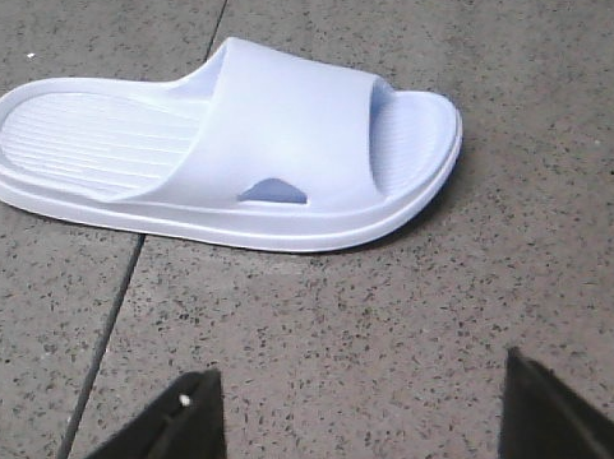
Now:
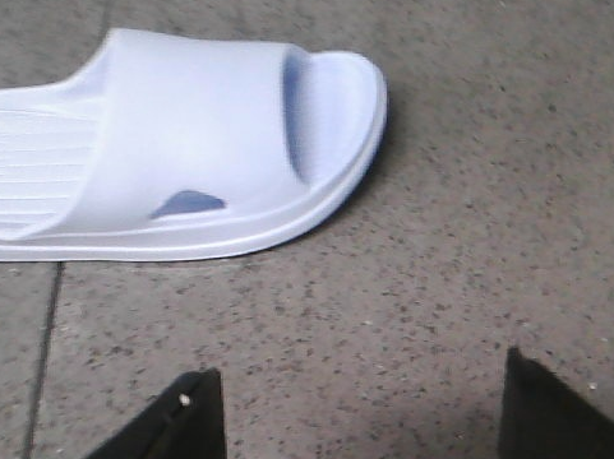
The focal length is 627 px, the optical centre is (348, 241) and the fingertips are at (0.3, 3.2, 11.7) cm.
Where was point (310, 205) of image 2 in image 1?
[382, 215]
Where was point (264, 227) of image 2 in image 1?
[338, 228]
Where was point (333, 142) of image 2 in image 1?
[409, 165]
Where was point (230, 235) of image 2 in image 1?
[305, 229]
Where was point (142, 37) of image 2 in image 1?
[251, 47]
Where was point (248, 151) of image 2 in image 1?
[334, 153]
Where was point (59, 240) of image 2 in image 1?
[148, 209]
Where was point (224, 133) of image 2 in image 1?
[315, 134]
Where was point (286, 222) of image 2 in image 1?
[358, 227]
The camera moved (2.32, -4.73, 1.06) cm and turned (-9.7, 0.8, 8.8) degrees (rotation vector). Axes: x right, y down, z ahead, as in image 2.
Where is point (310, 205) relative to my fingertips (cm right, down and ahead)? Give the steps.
Same point in image 1: (382, 215)
Lens distortion: small
Corrected for the turn = (382, 215) rotated by (9.7, -0.8, -8.8) degrees = (361, 103)
Parallax in y = 103 - 205 = -102 px
Pixels from centre = 103 - 241 = -138 px
Depth = (focal length * move down - pixels from centre * move ahead) / parallax = (627 * (-4.73) - (-138) * 1.06) / (-102) = (-2965.71 - (-146.28)) / (-102) = -2819.43 / (-102) = 27.6 cm
Right of the camera = (x - centre x) * depth / focal length = (310 - 348) * 27.6 / 627 = -1.7 cm
Down from the camera = (y - centre y) * depth / focal length = (205 - 241) * 27.6 / 627 = -1.6 cm
From the fingertips = (right, down, depth) - fingertips = (-1.7, -1.6, 27.6) - (0.3, 3.2, 11.7) = (-2.0, -4.8, 15.9) cm
If I closed now, would that point be between the fingertips? no
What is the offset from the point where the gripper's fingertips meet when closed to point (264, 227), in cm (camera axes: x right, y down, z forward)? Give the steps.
Same point in image 1: (338, 228)
Lens distortion: small
Corrected for the turn = (338, 228) rotated by (9.7, -0.8, -8.8) degrees = (319, 123)
Parallax in y = 123 - 227 = -104 px
Pixels from centre = 123 - 241 = -118 px
Depth = (focal length * move down - pixels from centre * move ahead) / parallax = (627 * (-4.73) - (-118) * 1.06) / (-104) = (-2965.71 - (-125.08)) / (-104) = -2840.63 / (-104) = 27.3 cm
Right of the camera = (x - centre x) * depth / focal length = (264 - 348) * 27.3 / 627 = -3.7 cm
Down from the camera = (y - centre y) * depth / focal length = (227 - 241) * 27.3 / 627 = -0.6 cm
From the fingertips = (right, down, depth) - fingertips = (-3.7, -0.6, 27.3) - (0.3, 3.2, 11.7) = (-4.0, -3.8, 15.6) cm
If I closed now, would that point be between the fingertips? no
